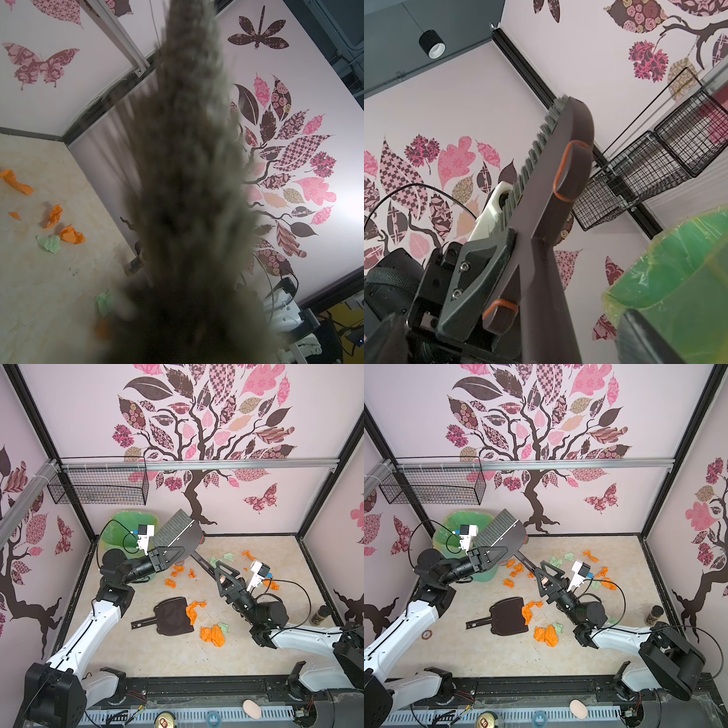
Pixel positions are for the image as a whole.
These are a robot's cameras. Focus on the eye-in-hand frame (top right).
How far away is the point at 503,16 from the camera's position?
0.896 m

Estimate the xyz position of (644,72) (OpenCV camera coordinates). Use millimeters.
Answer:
(200, -214, 663)

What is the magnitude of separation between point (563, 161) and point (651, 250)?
1.543 feet

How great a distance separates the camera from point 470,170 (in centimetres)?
79.9

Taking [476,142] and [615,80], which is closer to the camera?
[615,80]

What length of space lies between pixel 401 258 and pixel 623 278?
0.385 m

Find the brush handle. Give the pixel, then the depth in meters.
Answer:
(541,319), 0.125 meters

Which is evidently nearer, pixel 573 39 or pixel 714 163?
pixel 714 163

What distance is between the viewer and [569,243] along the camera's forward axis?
2.678 ft

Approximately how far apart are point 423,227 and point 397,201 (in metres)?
0.085

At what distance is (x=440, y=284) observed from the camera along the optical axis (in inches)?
9.54

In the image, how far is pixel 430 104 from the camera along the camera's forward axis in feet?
2.690

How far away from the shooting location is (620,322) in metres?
0.100

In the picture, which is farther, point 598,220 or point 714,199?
point 598,220

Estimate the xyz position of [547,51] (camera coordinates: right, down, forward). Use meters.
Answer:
(0.000, -0.335, 0.839)

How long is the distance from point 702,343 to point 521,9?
2.588 ft

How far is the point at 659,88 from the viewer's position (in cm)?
65.8

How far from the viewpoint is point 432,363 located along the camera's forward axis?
27.7cm
